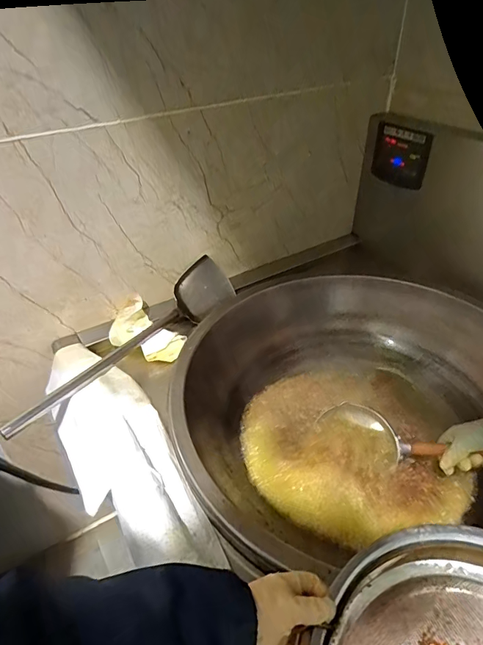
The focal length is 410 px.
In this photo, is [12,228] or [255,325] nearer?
[12,228]

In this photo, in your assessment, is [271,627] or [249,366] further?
[249,366]

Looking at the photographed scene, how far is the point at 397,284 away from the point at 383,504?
520 mm

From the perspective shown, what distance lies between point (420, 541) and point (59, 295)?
82.2 centimetres

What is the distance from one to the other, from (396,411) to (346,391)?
123 millimetres

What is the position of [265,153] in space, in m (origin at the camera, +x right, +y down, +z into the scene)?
(0.054, -0.380, 0.922)

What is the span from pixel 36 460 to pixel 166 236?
70.2 centimetres

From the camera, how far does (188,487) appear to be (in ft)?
2.219

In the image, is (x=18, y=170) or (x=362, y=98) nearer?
(x=18, y=170)

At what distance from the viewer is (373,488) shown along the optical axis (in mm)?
768

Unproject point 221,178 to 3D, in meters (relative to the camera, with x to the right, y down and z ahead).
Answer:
(-0.045, -0.320, 0.909)

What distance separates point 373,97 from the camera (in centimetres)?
103.0

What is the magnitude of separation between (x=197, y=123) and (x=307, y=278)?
17.92 inches

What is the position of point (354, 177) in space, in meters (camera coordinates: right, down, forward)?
(0.318, -0.407, 1.150)

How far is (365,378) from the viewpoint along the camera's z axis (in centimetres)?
103.5

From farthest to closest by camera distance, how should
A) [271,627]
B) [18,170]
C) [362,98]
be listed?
[362,98] → [18,170] → [271,627]

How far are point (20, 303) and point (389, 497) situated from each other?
2.787 ft

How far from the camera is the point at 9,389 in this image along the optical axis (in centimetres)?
97.4

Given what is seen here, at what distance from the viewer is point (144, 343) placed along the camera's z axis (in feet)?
3.016

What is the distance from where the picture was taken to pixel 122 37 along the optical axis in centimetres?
57.8

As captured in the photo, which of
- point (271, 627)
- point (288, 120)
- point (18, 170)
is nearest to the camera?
point (271, 627)

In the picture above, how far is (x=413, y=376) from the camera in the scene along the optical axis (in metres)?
1.016

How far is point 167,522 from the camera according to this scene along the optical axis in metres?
0.608
